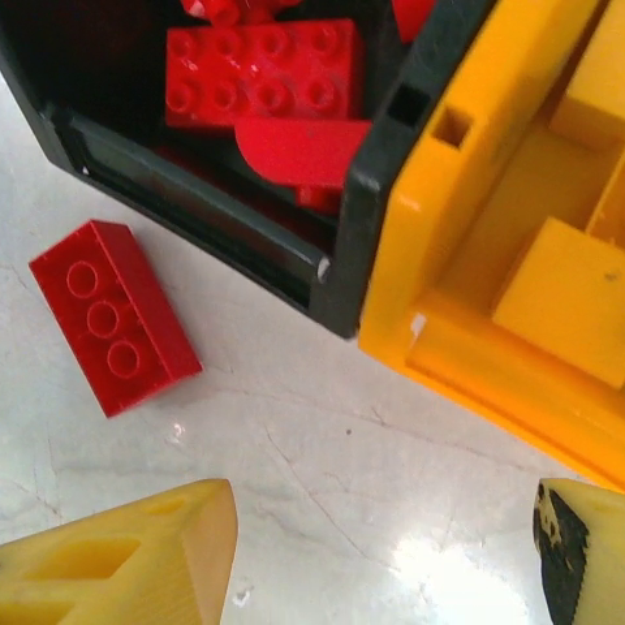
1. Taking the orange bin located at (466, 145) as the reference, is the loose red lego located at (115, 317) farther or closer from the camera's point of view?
Farther
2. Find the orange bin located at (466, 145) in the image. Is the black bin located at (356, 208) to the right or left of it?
Left
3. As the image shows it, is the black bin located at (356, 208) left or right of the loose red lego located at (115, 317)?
Right
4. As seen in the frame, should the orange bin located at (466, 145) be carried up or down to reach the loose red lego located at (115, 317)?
Down
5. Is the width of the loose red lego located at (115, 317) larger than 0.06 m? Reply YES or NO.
NO
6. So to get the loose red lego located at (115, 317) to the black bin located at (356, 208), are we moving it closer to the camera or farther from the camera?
Closer
